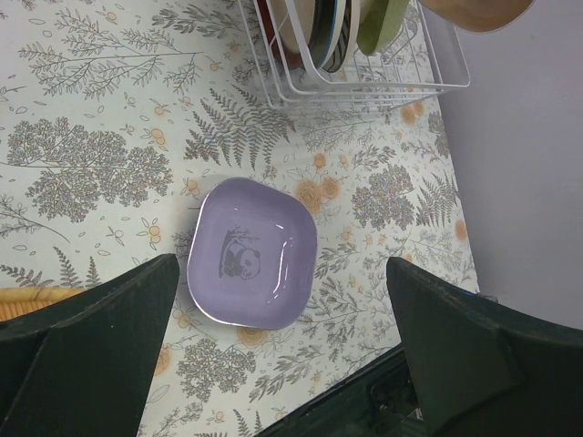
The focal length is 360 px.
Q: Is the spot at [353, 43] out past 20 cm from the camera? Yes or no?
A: Yes
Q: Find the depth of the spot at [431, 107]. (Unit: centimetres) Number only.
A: 65.6
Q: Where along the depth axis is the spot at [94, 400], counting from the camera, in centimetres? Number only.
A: 8.6
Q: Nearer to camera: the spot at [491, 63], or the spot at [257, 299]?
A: spot at [257, 299]
